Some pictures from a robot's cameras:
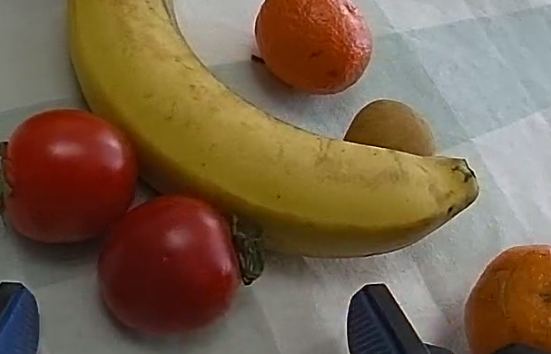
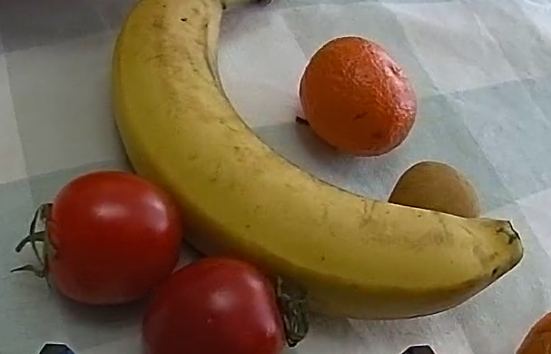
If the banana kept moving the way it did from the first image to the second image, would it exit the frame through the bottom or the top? the bottom
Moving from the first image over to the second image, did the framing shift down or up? up
